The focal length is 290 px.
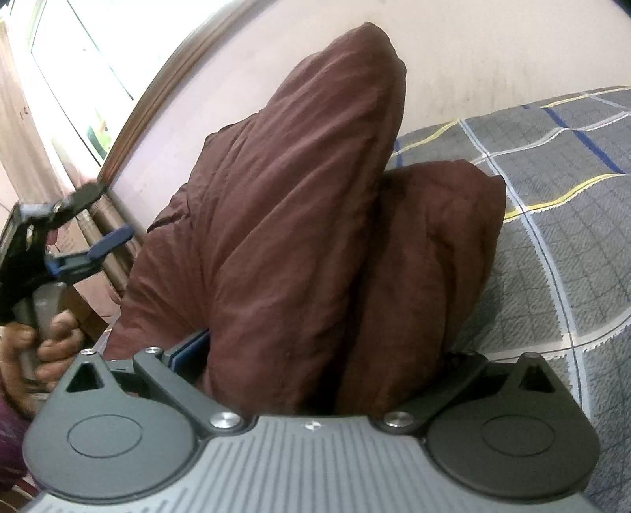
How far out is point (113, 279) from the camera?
81.4 centimetres

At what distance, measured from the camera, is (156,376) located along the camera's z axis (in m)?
0.07

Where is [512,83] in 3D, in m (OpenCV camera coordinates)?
(0.342, -0.328, 0.327)

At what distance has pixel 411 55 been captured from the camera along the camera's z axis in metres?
0.37

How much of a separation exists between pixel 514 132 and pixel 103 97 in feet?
3.88

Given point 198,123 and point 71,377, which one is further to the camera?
point 198,123

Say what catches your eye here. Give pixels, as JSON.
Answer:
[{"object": "dark maroon garment", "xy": [300, 221]}, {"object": "grey plaid bedspread", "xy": [560, 253]}]

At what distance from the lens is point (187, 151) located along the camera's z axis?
25.77 inches

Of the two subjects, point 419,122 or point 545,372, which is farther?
point 419,122

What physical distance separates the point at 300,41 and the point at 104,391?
57.4 cm

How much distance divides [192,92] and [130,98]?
40.2 cm

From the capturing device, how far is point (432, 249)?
8.2cm

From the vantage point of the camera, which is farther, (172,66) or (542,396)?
(172,66)

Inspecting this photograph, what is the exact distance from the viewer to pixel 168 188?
0.76 metres

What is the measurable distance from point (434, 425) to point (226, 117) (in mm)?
666

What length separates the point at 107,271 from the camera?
2.642ft

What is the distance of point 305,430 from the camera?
57 millimetres

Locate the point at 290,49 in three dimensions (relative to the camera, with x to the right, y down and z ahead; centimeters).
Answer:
(-3.4, -41.8, 42.2)
